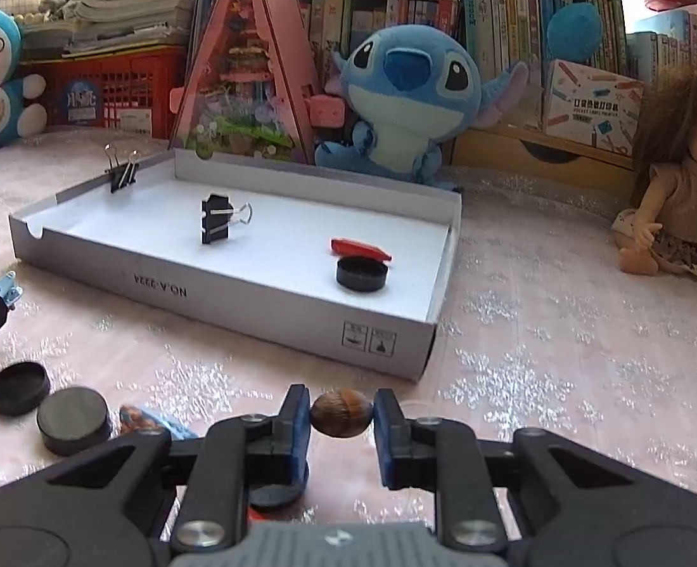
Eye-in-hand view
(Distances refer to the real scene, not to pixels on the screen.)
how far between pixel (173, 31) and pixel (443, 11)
0.351 meters
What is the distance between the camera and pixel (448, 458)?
0.081 meters
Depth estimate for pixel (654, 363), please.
0.265 meters
